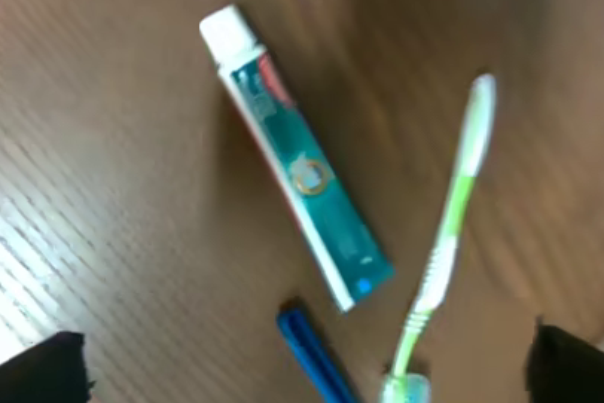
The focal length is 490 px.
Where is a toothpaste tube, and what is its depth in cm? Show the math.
Location: (356, 266)
Edge pixels: (221, 8), (368, 293)
Size in pixels = √((368 - 221)² + (293 - 8)²) = 321 px
Actual size ≈ 14.6 cm
Distance from the camera = focal length · actual size / size in pixels = 490 · 14.6 / 321 = 22.3 cm
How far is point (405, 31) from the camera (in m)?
0.232
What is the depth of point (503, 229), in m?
0.258
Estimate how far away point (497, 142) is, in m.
0.251
